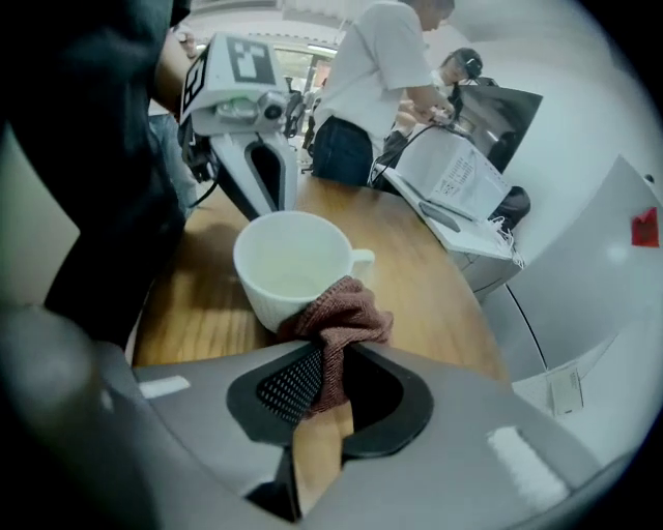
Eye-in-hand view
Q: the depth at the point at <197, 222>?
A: 218mm
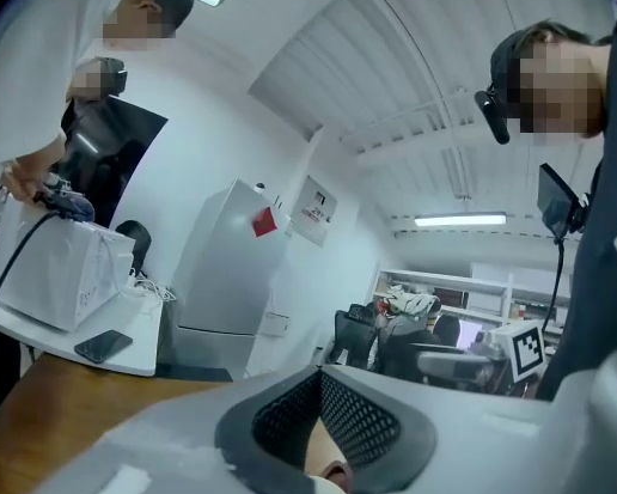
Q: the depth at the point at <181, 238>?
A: 1165mm
